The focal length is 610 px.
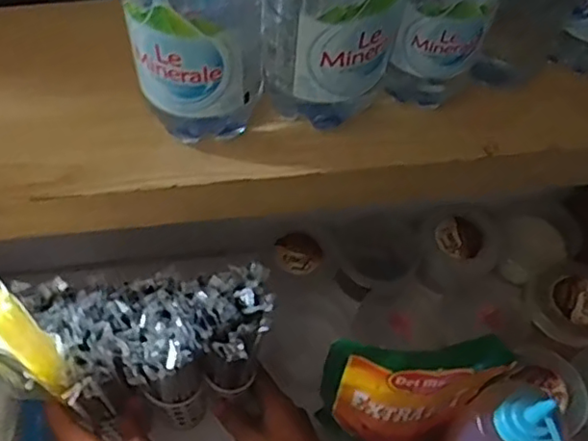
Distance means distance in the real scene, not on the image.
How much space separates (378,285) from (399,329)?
0.057 meters

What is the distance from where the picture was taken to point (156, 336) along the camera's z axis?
0.437 metres

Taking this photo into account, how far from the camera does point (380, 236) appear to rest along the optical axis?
74.3cm

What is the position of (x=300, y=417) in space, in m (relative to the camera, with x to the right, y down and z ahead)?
(0.006, 0.171, 0.527)

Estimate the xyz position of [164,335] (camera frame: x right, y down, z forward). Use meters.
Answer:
(-0.095, 0.084, 0.437)

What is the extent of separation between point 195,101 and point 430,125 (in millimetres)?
176

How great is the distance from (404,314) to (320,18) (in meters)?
0.367

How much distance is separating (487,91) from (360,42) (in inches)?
5.72

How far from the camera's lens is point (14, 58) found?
0.459m

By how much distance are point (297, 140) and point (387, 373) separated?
180 millimetres

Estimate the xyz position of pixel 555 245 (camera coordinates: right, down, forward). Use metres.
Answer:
(0.295, 0.028, 0.716)

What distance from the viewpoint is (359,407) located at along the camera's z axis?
500mm

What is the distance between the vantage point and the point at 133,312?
0.446 meters

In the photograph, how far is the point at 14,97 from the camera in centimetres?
44.9

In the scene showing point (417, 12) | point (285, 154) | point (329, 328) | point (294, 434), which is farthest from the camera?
point (329, 328)

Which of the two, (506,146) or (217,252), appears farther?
(217,252)

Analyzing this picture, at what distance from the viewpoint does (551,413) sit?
16.91 inches

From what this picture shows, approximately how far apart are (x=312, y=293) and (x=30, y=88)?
359 millimetres

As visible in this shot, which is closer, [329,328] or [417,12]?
[417,12]

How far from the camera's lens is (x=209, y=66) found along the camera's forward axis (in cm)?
36.0

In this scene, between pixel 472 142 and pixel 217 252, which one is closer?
pixel 472 142

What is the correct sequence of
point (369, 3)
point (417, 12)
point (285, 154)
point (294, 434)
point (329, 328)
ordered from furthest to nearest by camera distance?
point (329, 328) > point (294, 434) > point (285, 154) > point (417, 12) > point (369, 3)

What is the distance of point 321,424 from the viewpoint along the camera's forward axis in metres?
0.630
